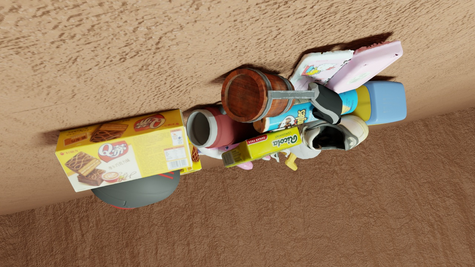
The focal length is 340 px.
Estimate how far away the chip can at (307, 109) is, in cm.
71.7
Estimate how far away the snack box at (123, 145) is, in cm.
65.8
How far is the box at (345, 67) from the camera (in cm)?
59.0
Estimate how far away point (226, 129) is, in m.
0.693
